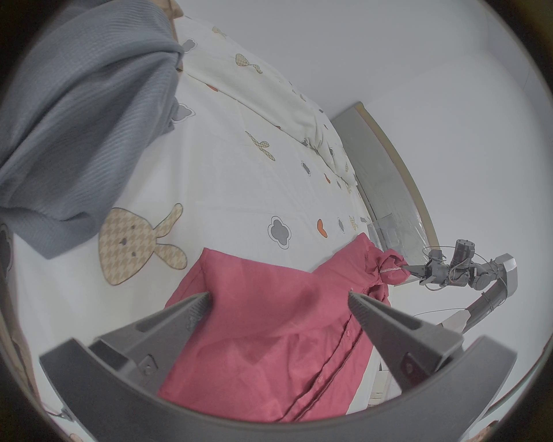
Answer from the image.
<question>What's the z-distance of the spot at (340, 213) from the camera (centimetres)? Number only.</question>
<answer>46.0</answer>
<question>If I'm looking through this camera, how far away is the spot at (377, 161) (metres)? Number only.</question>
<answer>0.947</answer>
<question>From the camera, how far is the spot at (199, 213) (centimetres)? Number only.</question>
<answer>13.5</answer>
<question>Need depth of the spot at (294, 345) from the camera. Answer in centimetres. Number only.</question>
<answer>14.0</answer>
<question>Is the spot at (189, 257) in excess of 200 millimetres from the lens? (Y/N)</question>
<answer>N.</answer>
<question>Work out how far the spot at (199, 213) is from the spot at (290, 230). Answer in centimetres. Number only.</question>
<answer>14.2</answer>
